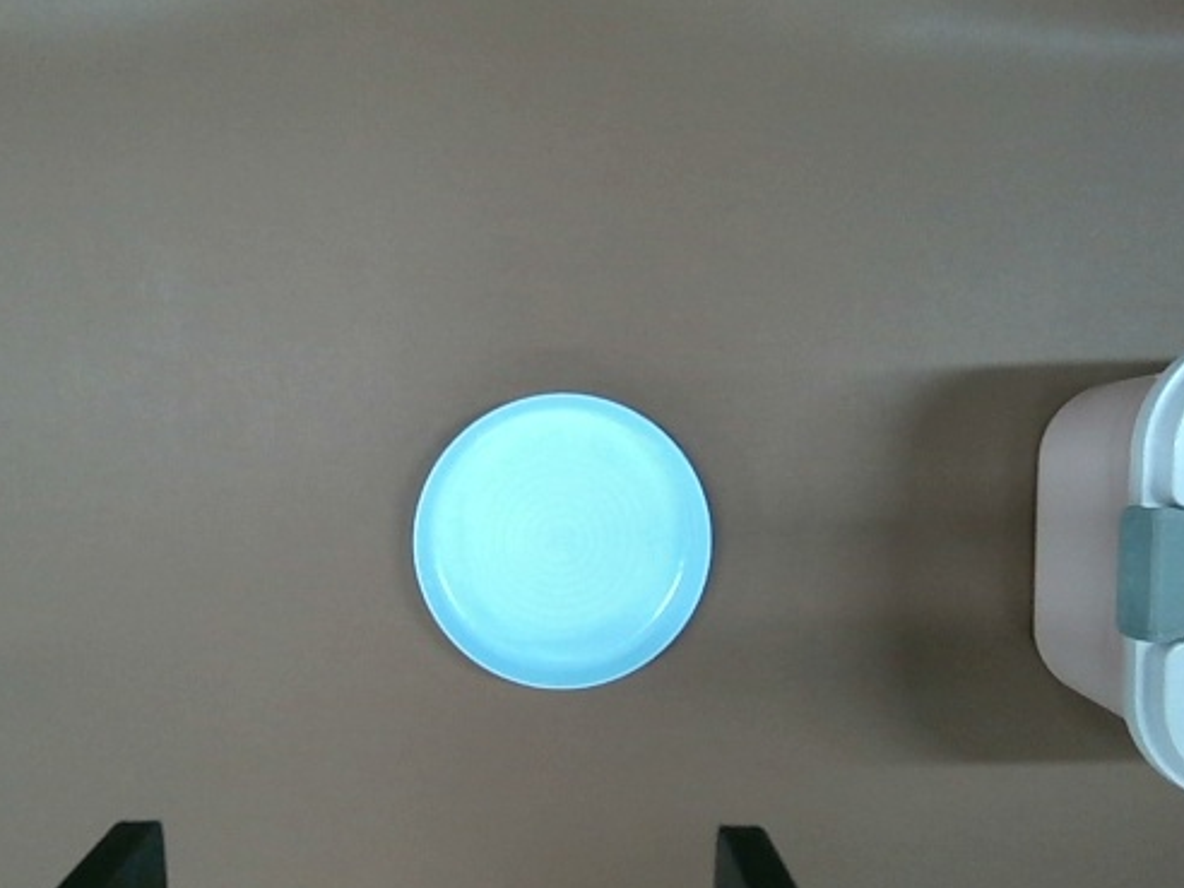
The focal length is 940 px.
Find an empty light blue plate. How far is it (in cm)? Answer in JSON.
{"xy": [564, 540], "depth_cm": 59.5}
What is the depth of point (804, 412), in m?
0.593
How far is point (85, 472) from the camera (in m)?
0.603
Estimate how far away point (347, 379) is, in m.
0.595
